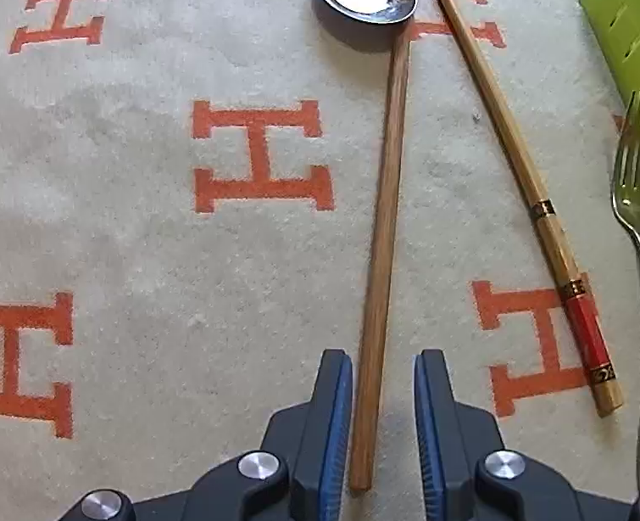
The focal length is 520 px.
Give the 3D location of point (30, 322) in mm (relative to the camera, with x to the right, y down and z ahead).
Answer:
(-94, 21, 150)

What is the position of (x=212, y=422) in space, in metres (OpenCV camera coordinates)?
(-0.032, 0.047, 0.145)

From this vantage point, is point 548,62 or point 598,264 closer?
point 598,264

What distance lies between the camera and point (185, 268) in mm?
161

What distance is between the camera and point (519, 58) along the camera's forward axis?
0.669 ft

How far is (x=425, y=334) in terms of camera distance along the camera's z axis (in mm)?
159

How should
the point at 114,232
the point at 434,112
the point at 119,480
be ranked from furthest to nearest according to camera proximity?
the point at 434,112 → the point at 114,232 → the point at 119,480

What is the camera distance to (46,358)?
146 millimetres

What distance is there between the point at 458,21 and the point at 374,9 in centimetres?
3.7

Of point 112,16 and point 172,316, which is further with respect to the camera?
point 112,16

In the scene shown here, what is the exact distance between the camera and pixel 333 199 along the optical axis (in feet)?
0.566

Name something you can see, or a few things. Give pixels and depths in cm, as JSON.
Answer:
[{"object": "orange-lettered cloth", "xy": [60, 165], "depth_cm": 16.9}, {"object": "brown chopstick", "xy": [386, 199], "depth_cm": 16.9}]

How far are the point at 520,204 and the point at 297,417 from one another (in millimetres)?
123

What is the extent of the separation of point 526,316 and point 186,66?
15.4 centimetres

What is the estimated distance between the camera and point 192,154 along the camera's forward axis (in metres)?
0.174

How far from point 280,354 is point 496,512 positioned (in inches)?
3.58

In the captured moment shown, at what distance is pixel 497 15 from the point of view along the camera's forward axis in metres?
0.213

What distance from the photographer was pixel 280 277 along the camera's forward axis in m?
0.162
